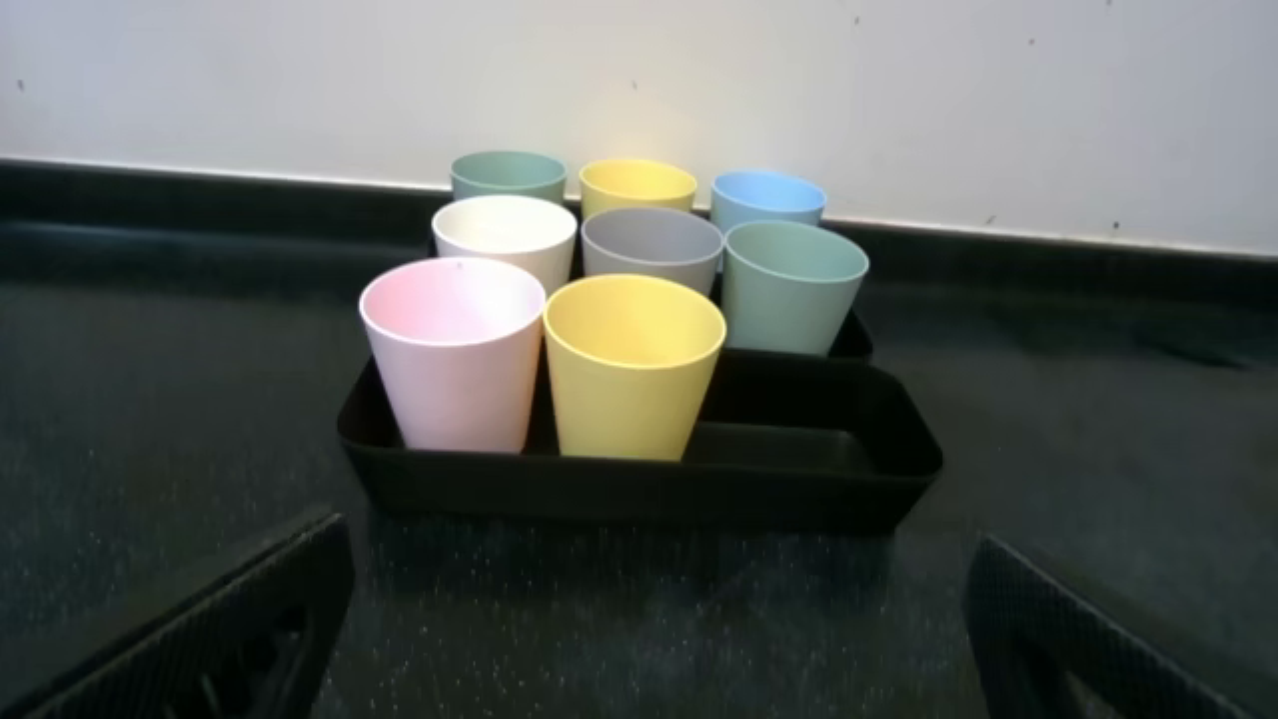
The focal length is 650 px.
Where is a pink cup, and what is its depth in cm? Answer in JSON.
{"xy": [454, 356], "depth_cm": 24.6}
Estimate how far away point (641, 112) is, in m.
0.451
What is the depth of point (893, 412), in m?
0.320
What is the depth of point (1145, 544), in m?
0.304
